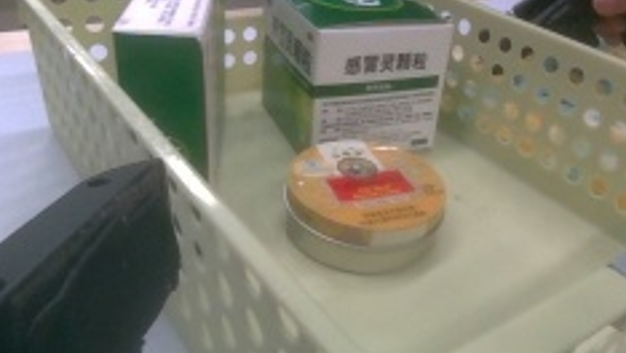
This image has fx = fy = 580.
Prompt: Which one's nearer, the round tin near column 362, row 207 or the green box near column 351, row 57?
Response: round tin

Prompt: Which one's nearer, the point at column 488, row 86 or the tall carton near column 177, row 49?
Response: tall carton near column 177, row 49

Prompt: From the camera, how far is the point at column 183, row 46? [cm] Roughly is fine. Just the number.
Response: 20

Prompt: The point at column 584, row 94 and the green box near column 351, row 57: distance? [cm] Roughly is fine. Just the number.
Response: 11

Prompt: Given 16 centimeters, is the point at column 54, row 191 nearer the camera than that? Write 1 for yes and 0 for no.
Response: 0

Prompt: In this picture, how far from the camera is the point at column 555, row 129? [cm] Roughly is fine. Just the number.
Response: 28

